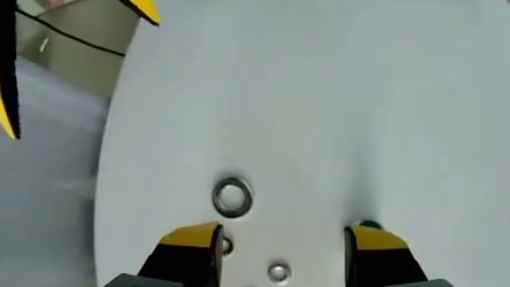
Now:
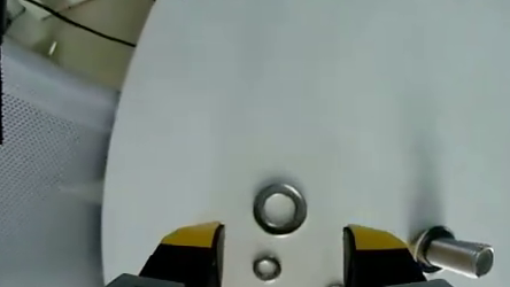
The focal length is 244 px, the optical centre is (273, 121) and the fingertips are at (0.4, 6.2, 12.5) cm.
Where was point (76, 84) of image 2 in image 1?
[72, 91]
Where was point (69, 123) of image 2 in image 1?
[65, 125]
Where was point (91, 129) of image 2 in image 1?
[84, 130]
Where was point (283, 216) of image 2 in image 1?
[235, 203]
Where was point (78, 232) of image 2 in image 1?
[73, 224]
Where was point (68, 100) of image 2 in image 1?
[65, 105]
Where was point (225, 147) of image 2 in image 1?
[194, 148]
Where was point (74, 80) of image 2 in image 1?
[70, 88]
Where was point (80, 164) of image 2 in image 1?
[75, 162]
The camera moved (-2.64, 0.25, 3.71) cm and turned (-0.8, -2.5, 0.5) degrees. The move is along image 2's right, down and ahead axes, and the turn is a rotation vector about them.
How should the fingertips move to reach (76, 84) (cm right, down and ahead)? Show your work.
Match in image 1: (72, 91)
Lens distortion: too large to triangulate
Estimated depth ~ 16.3 cm
Right of the camera ~ -17.6 cm
Down from the camera ~ -3.3 cm
From the fingertips = (right, down, depth) - fingertips = (-17.6, -3.3, 16.3) - (0.4, 6.2, 12.5) = (-18.0, -9.5, 3.8) cm
Between the fingers? no
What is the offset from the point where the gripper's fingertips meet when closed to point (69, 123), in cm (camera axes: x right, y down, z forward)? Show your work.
Match in image 1: (65, 125)
Lens distortion: too large to triangulate
Estimated depth ~ 16.3 cm
Right of the camera ~ -18.4 cm
Down from the camera ~ 0.2 cm
From the fingertips = (right, down, depth) - fingertips = (-18.4, 0.2, 16.3) - (0.4, 6.2, 12.5) = (-18.8, -6.0, 3.8) cm
Between the fingers? no
